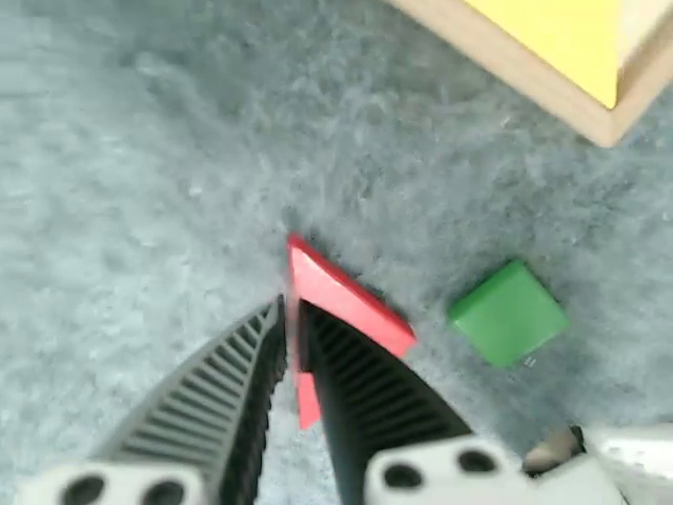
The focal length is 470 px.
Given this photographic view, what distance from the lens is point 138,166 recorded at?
152 mm

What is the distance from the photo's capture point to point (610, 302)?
0.193 m

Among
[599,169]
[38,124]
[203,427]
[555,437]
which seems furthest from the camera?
[555,437]

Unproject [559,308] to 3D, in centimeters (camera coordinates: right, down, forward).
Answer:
(8.7, 2.1, 18.4)

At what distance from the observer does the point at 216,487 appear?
0.236 feet

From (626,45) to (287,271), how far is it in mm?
130

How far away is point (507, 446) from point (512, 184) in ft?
0.453

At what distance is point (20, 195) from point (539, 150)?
0.172m

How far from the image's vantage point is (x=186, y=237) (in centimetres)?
16.7

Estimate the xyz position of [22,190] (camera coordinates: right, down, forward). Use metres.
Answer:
(-0.101, -0.021, 0.155)

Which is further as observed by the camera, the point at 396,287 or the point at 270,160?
the point at 396,287

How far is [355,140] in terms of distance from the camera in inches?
6.02

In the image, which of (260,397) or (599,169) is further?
(599,169)

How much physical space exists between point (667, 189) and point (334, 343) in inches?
5.42

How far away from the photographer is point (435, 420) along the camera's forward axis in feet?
0.288

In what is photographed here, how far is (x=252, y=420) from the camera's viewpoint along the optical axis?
0.095 m

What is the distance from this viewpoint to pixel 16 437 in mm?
211

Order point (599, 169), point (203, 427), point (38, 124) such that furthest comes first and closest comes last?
point (599, 169)
point (38, 124)
point (203, 427)

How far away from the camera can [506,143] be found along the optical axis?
158 mm

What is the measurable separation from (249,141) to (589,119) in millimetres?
108

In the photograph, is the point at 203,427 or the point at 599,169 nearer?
the point at 203,427

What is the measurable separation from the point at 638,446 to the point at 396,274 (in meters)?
0.141

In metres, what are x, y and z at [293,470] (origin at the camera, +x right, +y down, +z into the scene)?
(-0.020, 0.106, 0.235)
